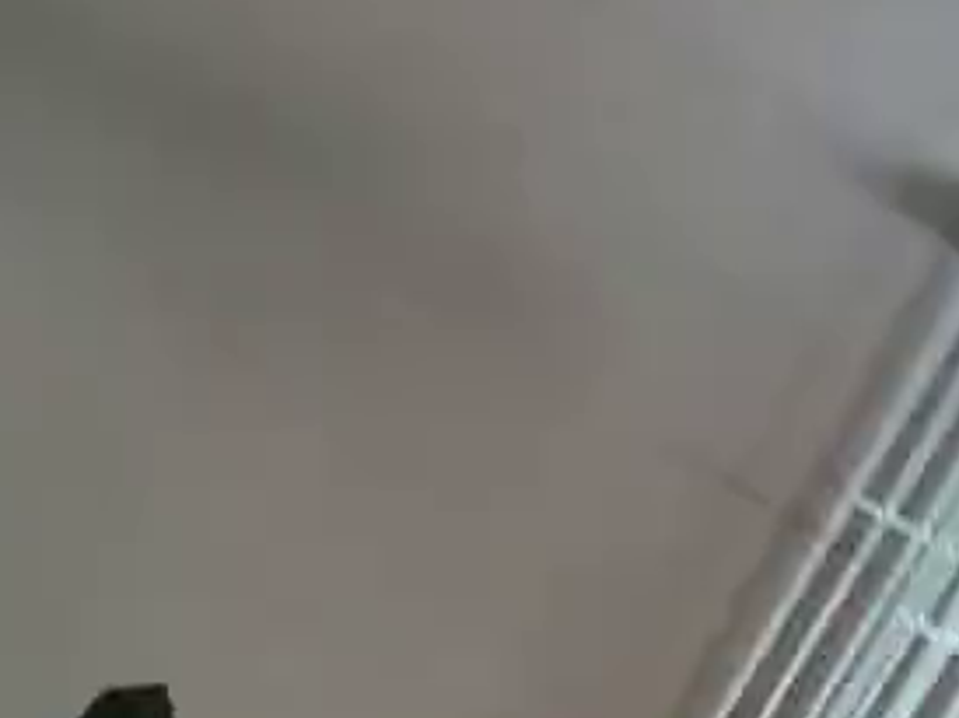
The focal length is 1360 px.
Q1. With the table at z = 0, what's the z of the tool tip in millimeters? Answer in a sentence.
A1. I'd estimate 464 mm.

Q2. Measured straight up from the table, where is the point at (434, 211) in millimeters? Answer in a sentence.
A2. Its height is 0 mm.

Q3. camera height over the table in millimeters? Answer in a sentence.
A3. The camera is at 613 mm.

